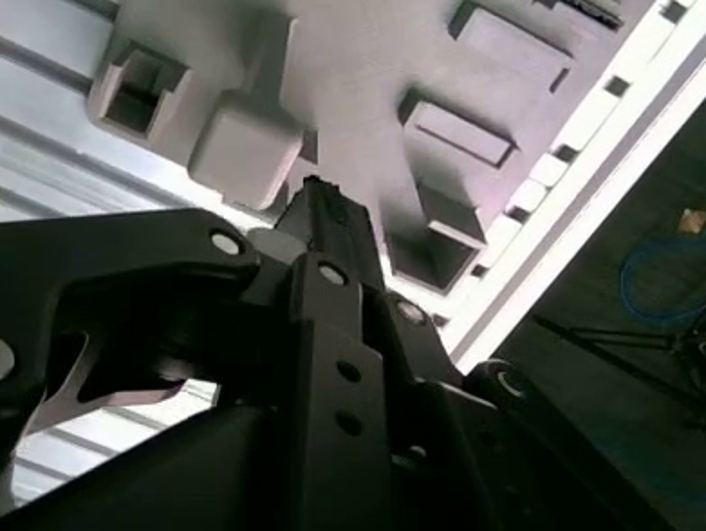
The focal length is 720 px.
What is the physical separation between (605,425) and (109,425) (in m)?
1.347

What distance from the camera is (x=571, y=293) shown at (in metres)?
1.431

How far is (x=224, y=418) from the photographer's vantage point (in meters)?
0.086

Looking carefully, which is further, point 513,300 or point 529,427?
point 513,300

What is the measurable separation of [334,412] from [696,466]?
1.819m

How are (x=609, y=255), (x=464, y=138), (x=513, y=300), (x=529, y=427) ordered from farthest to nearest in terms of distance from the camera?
(x=609, y=255), (x=513, y=300), (x=464, y=138), (x=529, y=427)

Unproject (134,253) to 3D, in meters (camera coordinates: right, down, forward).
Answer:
(-0.031, -0.002, 0.100)

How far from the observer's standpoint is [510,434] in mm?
99

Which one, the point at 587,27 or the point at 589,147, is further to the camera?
the point at 589,147

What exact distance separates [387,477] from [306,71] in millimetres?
287

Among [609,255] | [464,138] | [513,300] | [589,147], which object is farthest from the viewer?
[609,255]

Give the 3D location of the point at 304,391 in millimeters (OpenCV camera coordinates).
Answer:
(-6, 15, 87)

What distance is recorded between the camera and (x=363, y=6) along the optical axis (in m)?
0.329

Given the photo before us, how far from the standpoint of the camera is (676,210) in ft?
4.454

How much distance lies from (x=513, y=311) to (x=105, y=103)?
0.257 metres

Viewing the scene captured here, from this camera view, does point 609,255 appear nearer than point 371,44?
No

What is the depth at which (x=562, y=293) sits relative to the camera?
1429mm

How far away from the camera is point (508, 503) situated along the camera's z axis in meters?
0.085

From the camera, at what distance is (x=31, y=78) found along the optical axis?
34.2 centimetres

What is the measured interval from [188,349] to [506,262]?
1.064 ft

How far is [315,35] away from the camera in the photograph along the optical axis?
334 mm

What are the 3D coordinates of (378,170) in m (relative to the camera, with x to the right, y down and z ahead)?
(0.012, -0.049, 0.372)

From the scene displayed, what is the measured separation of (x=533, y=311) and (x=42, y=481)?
1113mm
